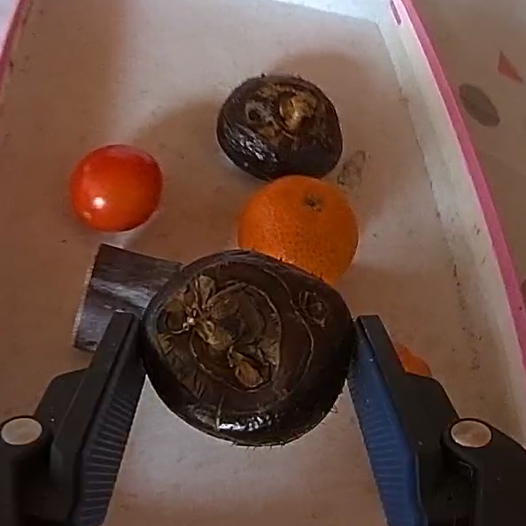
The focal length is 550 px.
Judging by the image, how wide do you think the red tomato is? (in meters)
0.030

What's the length of the vector from the pink-rimmed tray at (1, 97) to the red tomato at (116, 187)? (in meters)
0.054

Tell me the distance from the viewpoint to the wrinkled dark fruit. (in meters)
0.196

Quick one: depth of the pink-rimmed tray? (in meters)
0.173

